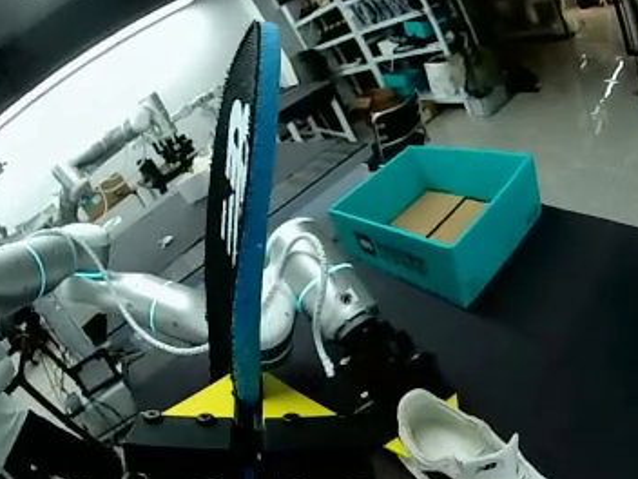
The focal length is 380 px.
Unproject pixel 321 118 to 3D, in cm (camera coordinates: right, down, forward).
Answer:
(5.9, -136.6, 420.4)

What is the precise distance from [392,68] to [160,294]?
4.061 meters

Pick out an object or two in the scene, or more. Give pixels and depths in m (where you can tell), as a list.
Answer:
- shoe (490,476): 0.311 m
- insole (240,207)

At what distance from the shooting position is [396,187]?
3.113 ft

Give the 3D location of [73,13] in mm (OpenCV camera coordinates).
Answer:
(-2916, -2869, 3398)

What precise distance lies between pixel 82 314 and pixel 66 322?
60.9cm

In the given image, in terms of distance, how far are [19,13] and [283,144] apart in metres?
3.664

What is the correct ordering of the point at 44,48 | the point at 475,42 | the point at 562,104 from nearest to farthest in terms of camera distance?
the point at 562,104, the point at 475,42, the point at 44,48

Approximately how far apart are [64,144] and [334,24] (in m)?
3.720

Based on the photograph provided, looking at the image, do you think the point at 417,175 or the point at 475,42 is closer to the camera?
the point at 417,175

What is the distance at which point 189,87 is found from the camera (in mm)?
4426

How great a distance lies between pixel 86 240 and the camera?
60.0cm

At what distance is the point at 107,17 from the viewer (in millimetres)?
3645

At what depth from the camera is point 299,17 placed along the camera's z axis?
460.9 centimetres

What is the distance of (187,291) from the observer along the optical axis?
2.085ft

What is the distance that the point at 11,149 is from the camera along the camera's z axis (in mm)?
3465

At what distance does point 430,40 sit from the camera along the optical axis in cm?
318.1

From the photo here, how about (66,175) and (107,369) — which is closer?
(66,175)
